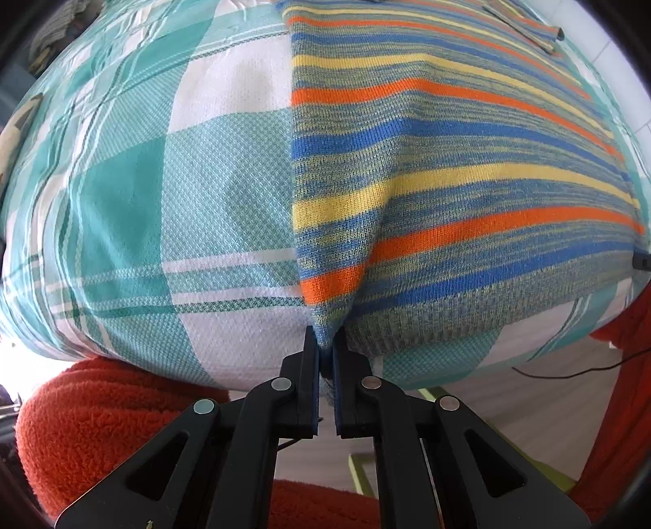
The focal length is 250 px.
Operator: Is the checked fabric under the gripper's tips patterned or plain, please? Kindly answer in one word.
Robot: Patterned
Operator: From where this photo was taken, how far away is the small striped knit sweater near 447,171 in m?
Robot: 0.092 meters
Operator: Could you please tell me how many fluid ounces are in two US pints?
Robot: 32 fluid ounces
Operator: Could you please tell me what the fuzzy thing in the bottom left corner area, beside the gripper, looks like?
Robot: It looks like a fluffy red-orange cloth, such as a towel.
Operator: Could you estimate how far the surface at 203,254 is from the camera in m?
Robot: 0.096 meters
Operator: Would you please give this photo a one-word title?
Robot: Knitwear
